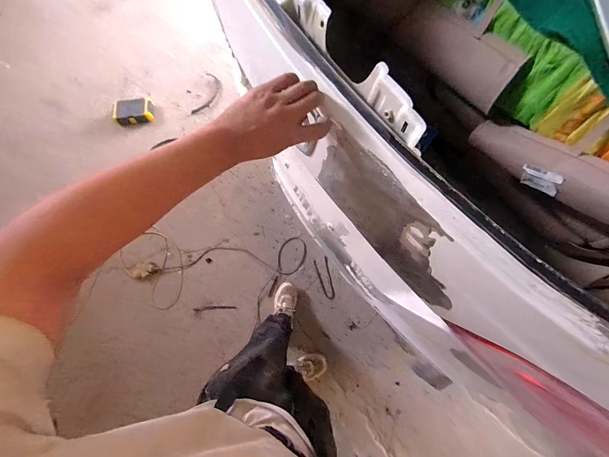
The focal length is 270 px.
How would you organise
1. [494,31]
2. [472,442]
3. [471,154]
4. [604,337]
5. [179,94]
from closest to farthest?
[604,337]
[494,31]
[471,154]
[472,442]
[179,94]

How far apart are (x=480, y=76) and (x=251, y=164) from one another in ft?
4.293

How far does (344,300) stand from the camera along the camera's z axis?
1380mm

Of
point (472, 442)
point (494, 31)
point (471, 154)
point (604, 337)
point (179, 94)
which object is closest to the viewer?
point (604, 337)

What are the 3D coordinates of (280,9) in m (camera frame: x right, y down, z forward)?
(-0.036, -0.327, 0.398)

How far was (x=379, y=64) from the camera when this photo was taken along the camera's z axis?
1.068 ft

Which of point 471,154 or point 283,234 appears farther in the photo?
point 283,234

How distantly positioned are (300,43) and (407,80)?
0.686 metres

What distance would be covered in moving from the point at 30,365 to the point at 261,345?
2.137 feet

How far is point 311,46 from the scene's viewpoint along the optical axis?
1.221 feet

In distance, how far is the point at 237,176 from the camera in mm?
1662

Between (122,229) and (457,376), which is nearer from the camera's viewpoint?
(122,229)

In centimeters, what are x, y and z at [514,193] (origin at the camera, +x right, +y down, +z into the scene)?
(62.2, -10.5, 78.8)

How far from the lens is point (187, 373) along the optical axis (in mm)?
1335

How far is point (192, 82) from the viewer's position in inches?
74.76

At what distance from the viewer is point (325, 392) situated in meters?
1.252

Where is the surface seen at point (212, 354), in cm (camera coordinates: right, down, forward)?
(-46.8, 64.0, 135.3)

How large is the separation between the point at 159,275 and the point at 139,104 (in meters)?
1.234

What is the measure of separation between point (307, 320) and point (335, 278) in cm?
25.8

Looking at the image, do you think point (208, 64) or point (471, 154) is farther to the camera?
point (208, 64)

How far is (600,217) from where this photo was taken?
56.3cm

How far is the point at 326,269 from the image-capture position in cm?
142.0

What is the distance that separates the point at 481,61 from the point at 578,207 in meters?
0.400
